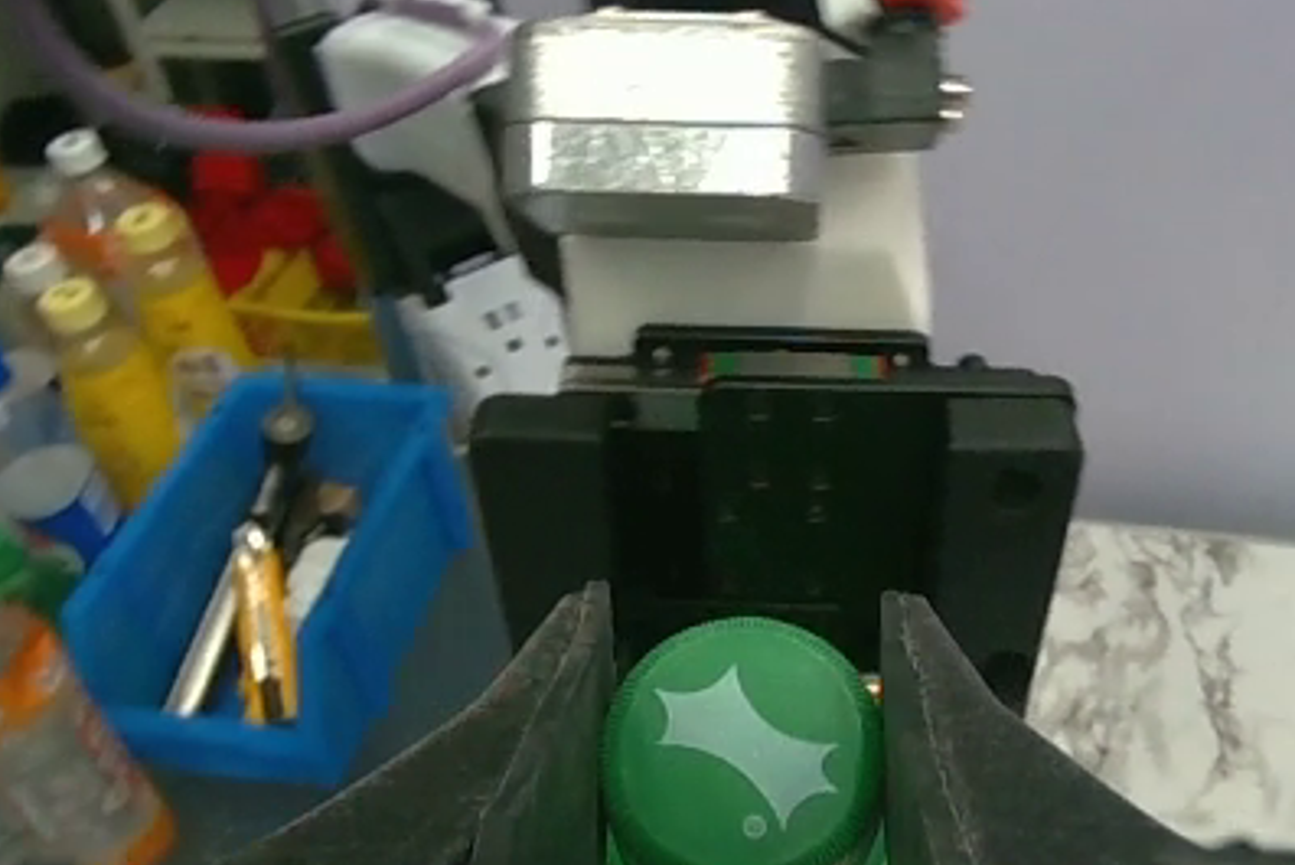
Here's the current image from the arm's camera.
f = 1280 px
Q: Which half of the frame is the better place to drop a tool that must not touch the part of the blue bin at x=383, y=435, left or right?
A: right
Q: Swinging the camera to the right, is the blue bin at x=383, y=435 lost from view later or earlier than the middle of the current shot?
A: earlier
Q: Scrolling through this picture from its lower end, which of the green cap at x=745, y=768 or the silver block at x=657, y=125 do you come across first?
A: the green cap
